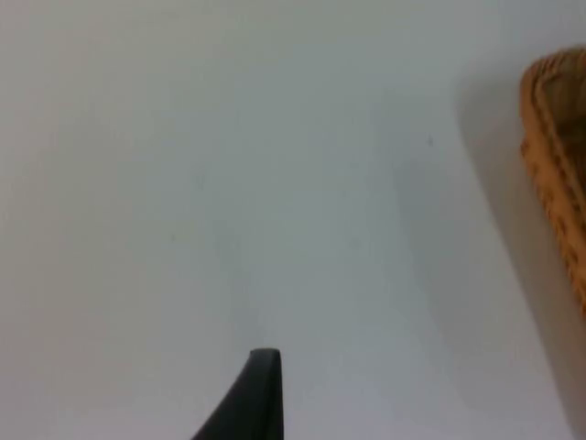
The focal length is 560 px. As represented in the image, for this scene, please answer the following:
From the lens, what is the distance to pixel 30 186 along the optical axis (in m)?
0.443

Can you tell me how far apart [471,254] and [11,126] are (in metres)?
0.382

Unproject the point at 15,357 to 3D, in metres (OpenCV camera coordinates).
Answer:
(-0.196, 0.088, 0.395)

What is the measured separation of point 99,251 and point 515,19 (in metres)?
0.419

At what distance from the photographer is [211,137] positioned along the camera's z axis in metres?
0.466

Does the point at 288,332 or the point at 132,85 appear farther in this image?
the point at 132,85

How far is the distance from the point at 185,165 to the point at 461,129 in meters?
0.233

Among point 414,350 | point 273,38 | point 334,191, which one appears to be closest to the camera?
point 414,350

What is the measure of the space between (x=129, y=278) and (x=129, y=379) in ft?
0.240

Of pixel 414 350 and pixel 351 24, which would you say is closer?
pixel 414 350

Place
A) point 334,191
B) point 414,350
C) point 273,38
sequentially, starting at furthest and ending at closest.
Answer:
point 273,38, point 334,191, point 414,350

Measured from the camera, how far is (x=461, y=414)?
15.40 inches

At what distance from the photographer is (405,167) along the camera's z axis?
0.463 meters

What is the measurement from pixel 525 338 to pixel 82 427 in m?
0.316

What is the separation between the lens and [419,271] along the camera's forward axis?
429 mm

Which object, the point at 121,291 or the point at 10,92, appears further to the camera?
the point at 10,92

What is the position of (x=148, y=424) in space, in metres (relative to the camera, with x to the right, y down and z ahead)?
(-0.099, 0.131, 0.381)

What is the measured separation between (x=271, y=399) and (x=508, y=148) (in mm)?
430

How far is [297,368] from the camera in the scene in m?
0.399

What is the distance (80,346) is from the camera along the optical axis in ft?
1.310

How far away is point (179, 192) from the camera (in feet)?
1.467

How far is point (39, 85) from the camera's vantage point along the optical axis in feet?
1.566

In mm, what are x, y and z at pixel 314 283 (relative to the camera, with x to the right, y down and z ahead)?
(14, 40, 423)
